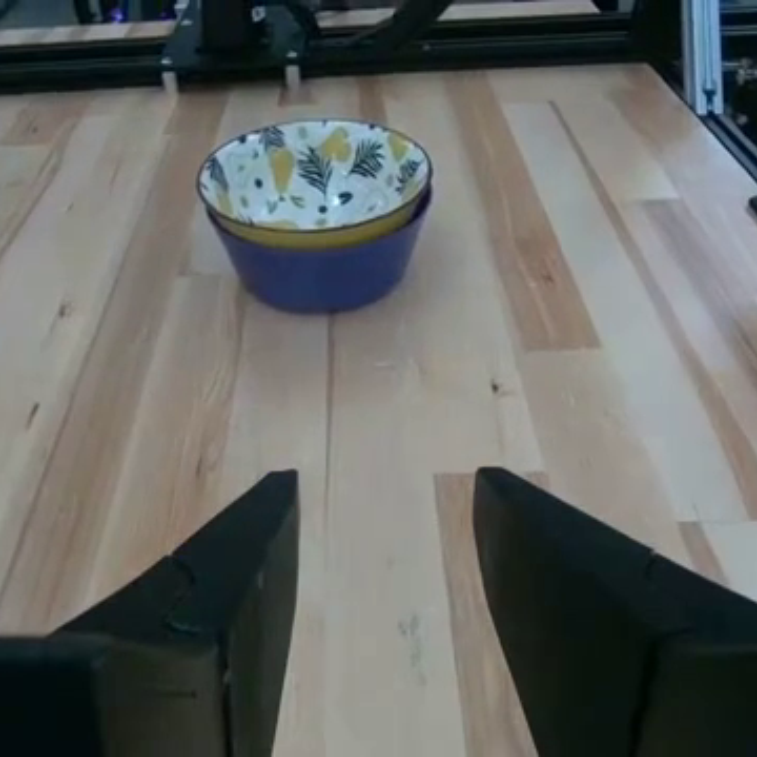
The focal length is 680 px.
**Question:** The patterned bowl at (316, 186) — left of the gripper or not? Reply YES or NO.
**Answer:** YES

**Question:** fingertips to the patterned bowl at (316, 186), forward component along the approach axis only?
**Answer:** ~32.3 centimetres

